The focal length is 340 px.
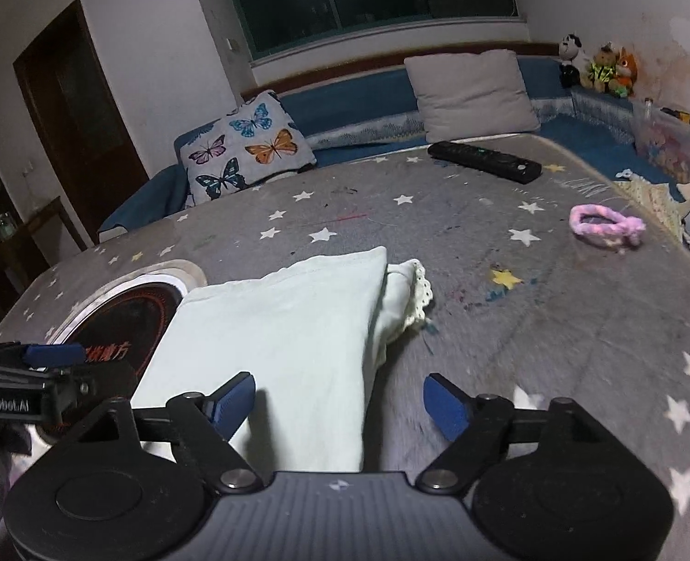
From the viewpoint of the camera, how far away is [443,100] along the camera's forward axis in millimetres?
1454

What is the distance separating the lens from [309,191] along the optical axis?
1.506 ft

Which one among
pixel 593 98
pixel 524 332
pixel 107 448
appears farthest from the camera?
pixel 593 98

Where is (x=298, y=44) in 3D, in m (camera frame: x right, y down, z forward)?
(-0.329, -1.740, 2.071)

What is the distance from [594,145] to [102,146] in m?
2.96

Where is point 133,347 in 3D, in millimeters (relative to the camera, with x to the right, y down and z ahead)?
(-213, 66, 294)

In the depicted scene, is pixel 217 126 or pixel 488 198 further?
pixel 217 126

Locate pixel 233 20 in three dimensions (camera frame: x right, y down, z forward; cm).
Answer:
(-77.5, -187.3, 183.4)

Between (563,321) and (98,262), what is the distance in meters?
0.69

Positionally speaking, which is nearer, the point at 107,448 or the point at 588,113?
the point at 107,448

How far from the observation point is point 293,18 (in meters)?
1.97

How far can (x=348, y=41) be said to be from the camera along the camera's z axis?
1.95m

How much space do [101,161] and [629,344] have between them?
2844 millimetres

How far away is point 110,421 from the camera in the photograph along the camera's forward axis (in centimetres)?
7.2

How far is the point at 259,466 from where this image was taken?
0.13 meters

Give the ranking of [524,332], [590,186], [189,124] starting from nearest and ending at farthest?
1. [524,332]
2. [590,186]
3. [189,124]

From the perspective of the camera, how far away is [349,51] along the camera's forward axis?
1.99 meters

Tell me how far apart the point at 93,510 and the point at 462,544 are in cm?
5.9

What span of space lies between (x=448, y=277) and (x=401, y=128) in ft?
5.33

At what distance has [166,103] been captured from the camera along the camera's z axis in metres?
1.71

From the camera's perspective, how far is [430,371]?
0.19m

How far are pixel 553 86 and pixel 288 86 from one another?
157.8cm

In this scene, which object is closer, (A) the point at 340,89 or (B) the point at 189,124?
(A) the point at 340,89
